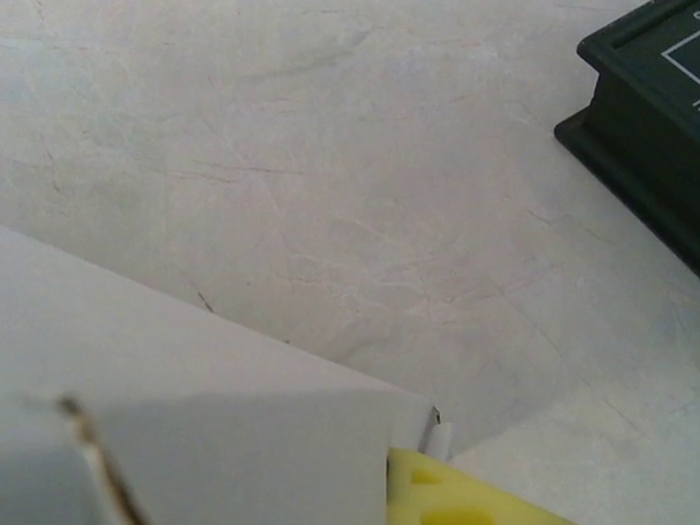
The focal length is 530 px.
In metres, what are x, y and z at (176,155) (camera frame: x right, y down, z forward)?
(-0.073, -0.045, 0.226)

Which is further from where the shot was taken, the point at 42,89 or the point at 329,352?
the point at 42,89

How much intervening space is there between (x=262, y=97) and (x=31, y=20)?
14.7 centimetres

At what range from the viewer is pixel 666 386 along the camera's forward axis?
15.5cm

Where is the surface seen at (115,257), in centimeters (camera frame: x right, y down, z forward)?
(-9.0, -0.2, 20.7)

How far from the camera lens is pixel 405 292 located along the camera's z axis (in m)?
0.182

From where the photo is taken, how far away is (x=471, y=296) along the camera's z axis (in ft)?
0.582

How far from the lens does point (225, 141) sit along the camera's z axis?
0.737 feet

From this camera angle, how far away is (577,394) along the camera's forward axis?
158 mm

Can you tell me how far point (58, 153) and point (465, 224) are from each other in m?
0.179

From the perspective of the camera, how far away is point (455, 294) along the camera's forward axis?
17.8 cm

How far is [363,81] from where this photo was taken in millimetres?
228

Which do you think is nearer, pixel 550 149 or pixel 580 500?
pixel 580 500

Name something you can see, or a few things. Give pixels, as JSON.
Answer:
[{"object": "white panel", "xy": [215, 452]}]

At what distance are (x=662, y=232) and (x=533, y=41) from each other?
0.101 metres

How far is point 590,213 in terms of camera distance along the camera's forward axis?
18.4 cm

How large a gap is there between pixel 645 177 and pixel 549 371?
7.3 cm

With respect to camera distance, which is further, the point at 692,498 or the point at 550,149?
the point at 550,149
